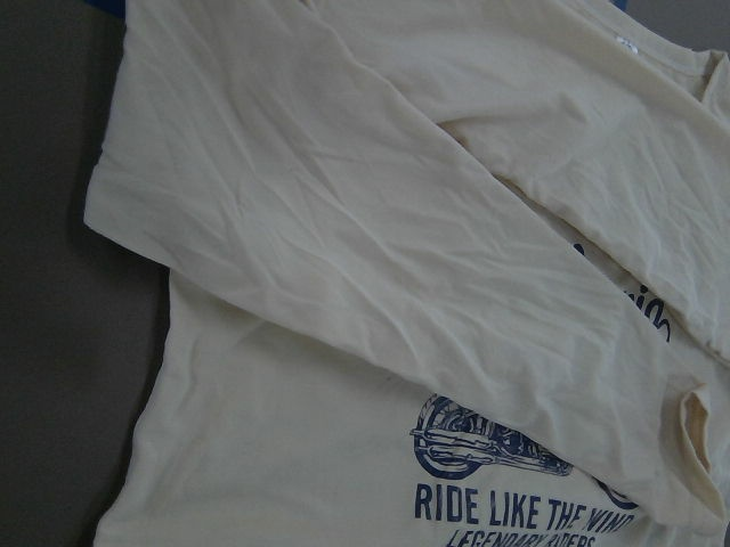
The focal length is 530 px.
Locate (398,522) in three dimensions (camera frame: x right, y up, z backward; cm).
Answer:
(1.6, -11.9, -25.6)

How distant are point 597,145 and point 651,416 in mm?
173

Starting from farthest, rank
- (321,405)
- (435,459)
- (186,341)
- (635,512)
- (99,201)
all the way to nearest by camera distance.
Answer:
(635,512) → (435,459) → (321,405) → (186,341) → (99,201)

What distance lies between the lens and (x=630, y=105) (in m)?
0.33

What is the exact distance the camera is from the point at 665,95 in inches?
13.26

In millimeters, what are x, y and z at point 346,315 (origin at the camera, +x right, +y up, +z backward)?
(-9, -17, -234)

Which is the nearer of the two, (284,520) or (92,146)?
(92,146)

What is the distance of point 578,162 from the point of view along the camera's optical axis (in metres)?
0.30

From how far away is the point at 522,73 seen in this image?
287mm

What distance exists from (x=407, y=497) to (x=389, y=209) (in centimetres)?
14.1

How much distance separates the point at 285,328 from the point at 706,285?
294 mm

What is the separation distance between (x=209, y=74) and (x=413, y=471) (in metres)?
0.20

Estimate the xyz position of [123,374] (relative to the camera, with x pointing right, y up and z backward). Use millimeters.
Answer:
(-94, -38, -206)

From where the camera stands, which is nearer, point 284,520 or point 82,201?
point 82,201

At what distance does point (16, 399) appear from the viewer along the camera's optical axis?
0.19m

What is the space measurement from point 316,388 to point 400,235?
0.08m

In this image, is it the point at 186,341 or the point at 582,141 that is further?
the point at 582,141

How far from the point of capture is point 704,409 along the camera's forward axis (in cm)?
33.9

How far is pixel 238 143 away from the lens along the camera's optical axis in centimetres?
22.1

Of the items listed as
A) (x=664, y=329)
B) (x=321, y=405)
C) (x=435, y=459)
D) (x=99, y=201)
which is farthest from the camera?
(x=664, y=329)

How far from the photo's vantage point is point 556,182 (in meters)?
0.30

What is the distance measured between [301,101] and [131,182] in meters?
0.08

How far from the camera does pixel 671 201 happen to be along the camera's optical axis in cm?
34.4
